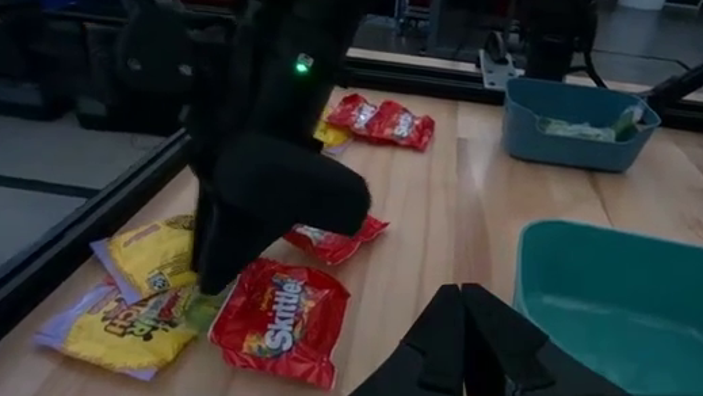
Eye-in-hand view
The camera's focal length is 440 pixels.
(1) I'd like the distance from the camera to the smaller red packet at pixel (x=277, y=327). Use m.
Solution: 0.24 meters
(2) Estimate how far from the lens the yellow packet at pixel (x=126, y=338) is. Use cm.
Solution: 23 centimeters
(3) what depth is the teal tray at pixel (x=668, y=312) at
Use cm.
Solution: 29 centimeters
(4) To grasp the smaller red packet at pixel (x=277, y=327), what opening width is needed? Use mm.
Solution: 66 millimeters
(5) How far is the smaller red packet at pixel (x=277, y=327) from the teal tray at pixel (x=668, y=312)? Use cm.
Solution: 25 centimeters
